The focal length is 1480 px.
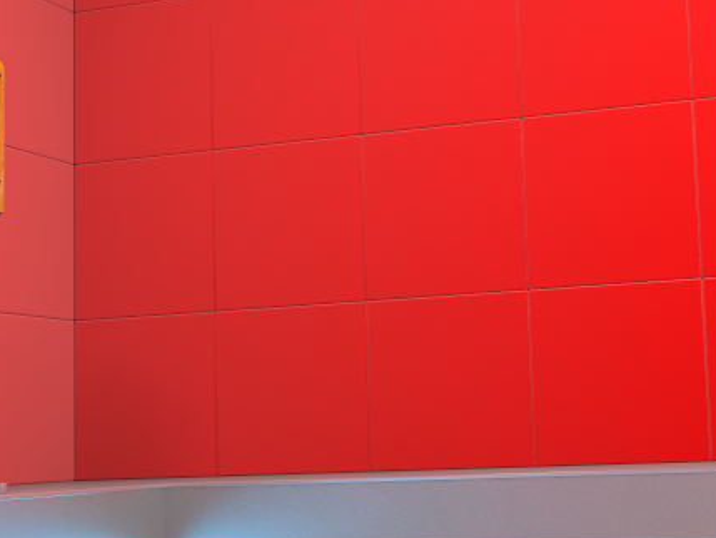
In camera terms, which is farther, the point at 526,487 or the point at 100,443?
the point at 100,443

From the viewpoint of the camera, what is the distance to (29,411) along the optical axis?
4.54m

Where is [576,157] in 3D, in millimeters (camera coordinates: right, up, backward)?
(621, 316, -4172)

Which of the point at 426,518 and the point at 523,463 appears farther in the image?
the point at 523,463

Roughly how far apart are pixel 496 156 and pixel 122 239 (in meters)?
1.25

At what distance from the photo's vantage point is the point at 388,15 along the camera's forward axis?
175 inches

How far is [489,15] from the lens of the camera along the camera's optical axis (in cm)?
432

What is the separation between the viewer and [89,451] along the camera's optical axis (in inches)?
186

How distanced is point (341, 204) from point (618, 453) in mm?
1117

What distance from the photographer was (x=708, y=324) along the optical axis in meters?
3.97

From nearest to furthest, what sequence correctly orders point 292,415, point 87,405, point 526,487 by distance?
point 526,487
point 292,415
point 87,405

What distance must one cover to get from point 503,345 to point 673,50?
0.96 m

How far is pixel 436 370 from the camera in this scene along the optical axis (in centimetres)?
428

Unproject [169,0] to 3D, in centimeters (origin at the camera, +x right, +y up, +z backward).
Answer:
(-59, 85, -476)

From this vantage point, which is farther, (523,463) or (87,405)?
(87,405)

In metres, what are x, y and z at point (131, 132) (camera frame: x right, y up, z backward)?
(-0.71, 0.43, -4.77)

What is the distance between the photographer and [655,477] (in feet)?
10.5

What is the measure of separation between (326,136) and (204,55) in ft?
1.66

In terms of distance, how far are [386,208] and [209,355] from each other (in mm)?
718

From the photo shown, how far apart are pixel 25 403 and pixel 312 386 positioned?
858 mm

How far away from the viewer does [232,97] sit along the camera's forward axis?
15.2 feet

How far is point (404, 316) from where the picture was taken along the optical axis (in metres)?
4.34

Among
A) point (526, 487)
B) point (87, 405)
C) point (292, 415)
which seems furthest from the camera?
point (87, 405)
